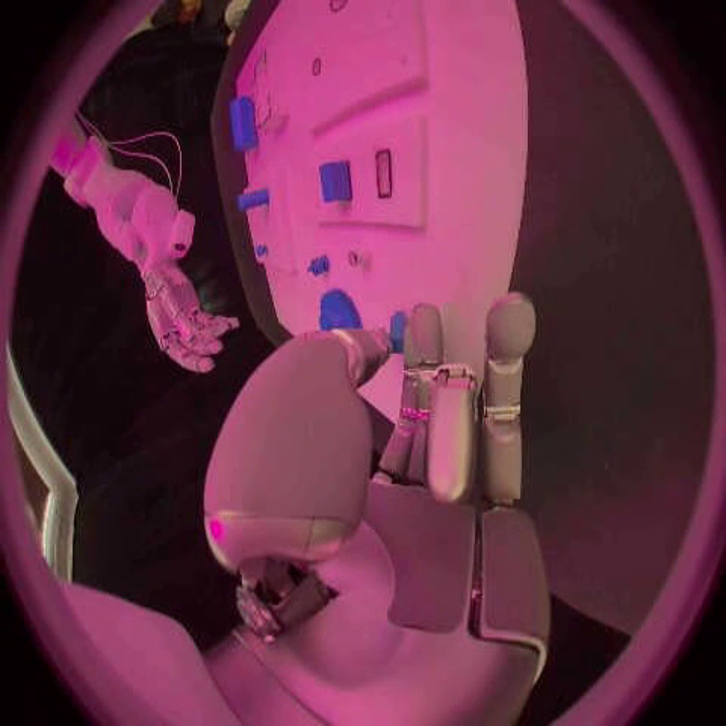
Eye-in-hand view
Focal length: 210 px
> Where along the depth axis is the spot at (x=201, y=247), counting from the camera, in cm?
~48.7 centimetres.
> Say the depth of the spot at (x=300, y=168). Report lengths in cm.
~16.1 centimetres.
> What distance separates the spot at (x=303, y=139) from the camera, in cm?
~14.2 centimetres.
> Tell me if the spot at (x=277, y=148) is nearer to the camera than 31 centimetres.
Yes.
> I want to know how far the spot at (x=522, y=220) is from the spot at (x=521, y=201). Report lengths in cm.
~0.7 centimetres.
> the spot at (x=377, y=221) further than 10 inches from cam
No.
